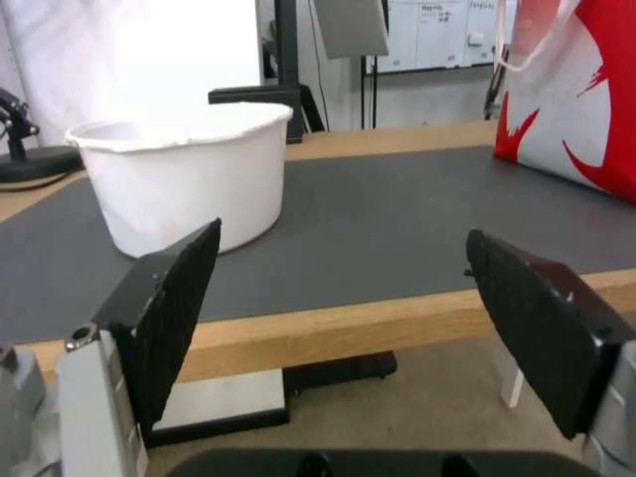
Question: Nearer to camera: the bag at pixel [583, 112], or the bowl at pixel [185, 171]? Return JSON.
Answer: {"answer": "bowl"}

Question: Of the surface at [316, 336] and the surface at [214, 99], which lies nearer to the camera? Return JSON.
Answer: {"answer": "surface at [316, 336]"}

Question: Is the surface at [50, 214] less than 60 cm from the camera? Return JSON.
Answer: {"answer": true}

Question: Identify the one closer to the camera: the surface at [252, 188] or the surface at [287, 294]. Return JSON.
Answer: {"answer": "surface at [287, 294]"}

Question: If I'm looking through this camera, how far away is the surface at [405, 317]? Use centimeters. Roughly is fine. Return JSON.
Answer: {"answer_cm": 25}

